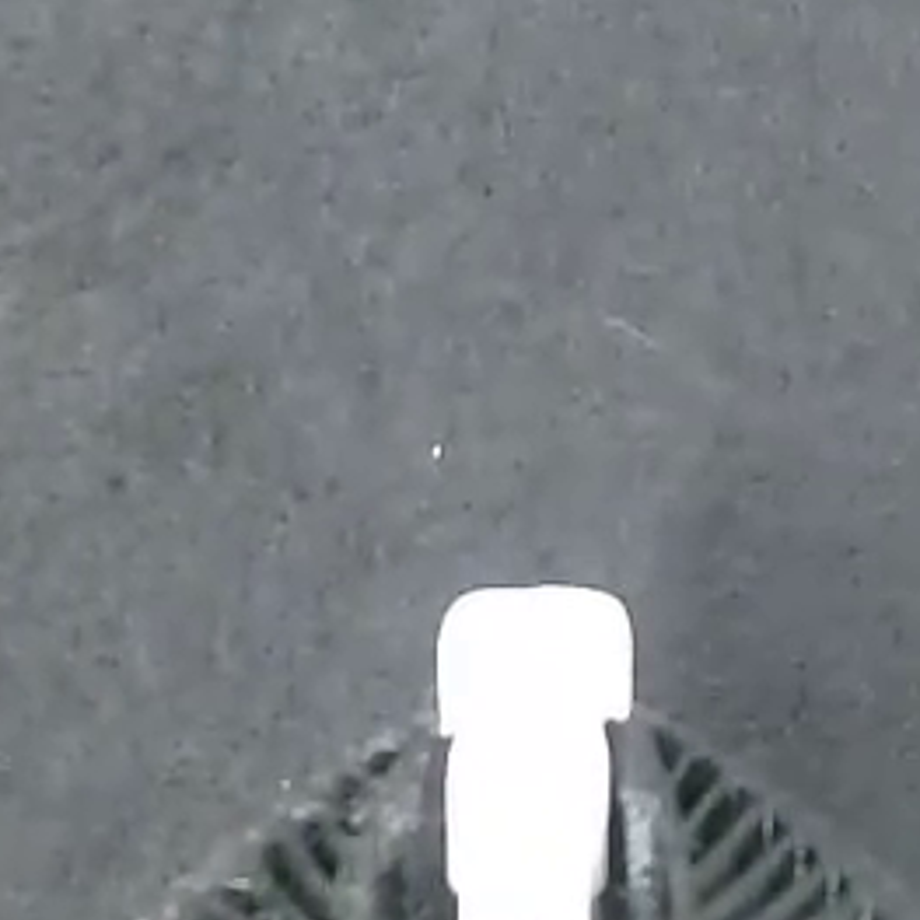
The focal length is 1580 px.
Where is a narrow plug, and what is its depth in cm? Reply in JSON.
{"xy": [529, 669], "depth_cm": 12.7}
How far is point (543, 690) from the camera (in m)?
0.126
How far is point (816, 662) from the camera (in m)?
0.168
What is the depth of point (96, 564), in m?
0.161
